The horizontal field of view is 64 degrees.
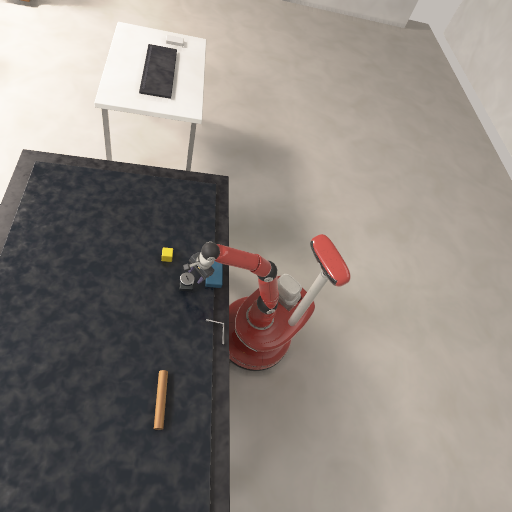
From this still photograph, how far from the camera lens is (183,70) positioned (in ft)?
9.728

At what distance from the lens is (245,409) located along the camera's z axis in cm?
246.1

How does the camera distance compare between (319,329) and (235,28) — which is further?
(235,28)

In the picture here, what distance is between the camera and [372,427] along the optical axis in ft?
8.444

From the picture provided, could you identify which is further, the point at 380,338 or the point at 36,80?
the point at 36,80

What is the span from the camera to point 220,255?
167.1cm

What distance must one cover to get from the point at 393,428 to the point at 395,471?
24.8 cm

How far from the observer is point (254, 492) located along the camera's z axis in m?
2.228

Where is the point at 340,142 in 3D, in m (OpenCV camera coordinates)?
(0.853, -1.146, 4.125)

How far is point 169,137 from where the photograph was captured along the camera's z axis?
3.615m

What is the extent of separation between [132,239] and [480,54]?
549.0cm

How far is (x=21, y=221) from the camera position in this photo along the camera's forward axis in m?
1.930

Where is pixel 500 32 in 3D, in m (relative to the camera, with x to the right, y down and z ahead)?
(3.011, -2.752, 5.029)

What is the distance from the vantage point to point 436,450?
2.583 m

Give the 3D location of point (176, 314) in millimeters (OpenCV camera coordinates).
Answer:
(-359, 264, 1844)

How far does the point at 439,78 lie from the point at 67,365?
5615 mm

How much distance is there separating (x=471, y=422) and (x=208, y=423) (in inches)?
80.19

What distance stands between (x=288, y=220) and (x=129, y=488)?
2351 mm

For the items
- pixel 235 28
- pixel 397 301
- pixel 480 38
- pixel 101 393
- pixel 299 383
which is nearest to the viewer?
pixel 101 393

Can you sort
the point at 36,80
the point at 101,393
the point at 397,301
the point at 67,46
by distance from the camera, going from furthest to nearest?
the point at 67,46 > the point at 36,80 > the point at 397,301 > the point at 101,393

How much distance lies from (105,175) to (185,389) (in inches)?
48.31

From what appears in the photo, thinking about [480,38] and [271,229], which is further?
[480,38]

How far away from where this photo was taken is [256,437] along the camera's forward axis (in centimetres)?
238.7
